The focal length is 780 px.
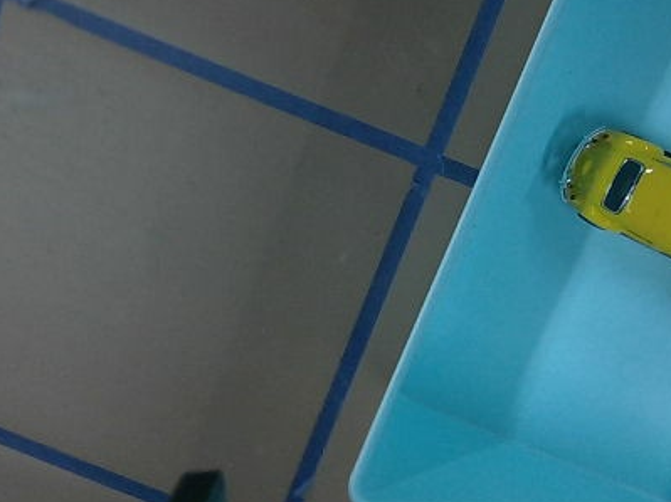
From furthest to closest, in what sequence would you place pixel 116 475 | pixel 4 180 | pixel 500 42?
pixel 116 475 → pixel 4 180 → pixel 500 42

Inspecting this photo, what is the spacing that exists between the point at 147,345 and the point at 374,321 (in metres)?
0.128

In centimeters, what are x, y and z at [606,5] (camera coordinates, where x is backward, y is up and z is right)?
(-35.5, 11.7, 12.9)

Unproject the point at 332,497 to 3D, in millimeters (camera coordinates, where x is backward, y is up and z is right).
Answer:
(-450, -139, -1)

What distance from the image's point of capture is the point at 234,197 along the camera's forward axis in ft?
1.357

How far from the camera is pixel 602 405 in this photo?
0.405 meters

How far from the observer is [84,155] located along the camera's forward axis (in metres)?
0.422

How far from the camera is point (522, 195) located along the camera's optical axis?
0.384 m

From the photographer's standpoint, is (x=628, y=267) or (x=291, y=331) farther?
(x=291, y=331)

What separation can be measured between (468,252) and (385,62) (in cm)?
10.5

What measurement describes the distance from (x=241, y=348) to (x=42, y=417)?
12.7 cm

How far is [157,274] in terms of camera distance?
17.04 inches

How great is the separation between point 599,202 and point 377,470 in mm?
157

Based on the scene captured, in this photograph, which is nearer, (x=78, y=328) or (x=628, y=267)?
(x=628, y=267)

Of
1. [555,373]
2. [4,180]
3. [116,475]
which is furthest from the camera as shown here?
[116,475]

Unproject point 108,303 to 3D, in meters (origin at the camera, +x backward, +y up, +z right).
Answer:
(-0.442, -0.028, -0.124)

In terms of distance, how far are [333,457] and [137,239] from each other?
161mm

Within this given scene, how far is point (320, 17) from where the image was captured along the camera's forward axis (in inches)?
15.02

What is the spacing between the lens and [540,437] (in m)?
0.415

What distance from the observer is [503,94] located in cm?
37.4

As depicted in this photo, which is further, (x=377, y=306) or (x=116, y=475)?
(x=116, y=475)

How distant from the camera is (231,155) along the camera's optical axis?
0.408m

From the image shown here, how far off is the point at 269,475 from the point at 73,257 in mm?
163
